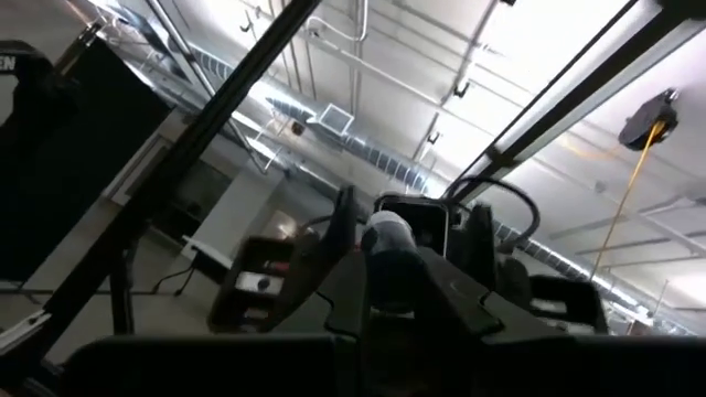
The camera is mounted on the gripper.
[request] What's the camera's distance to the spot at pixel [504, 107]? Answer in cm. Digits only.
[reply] 297.3
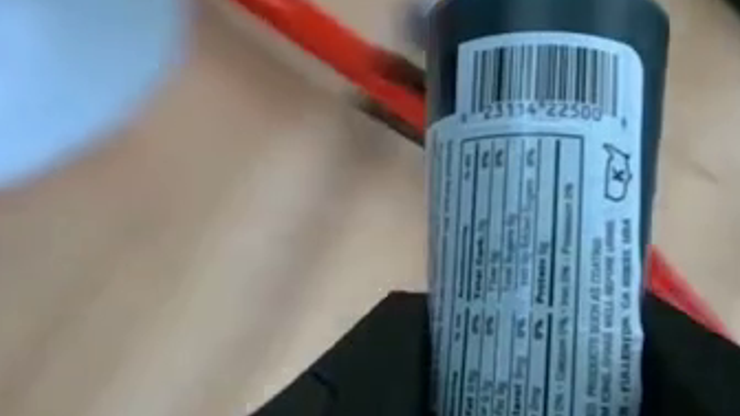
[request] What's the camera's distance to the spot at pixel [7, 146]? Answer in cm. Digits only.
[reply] 26.0
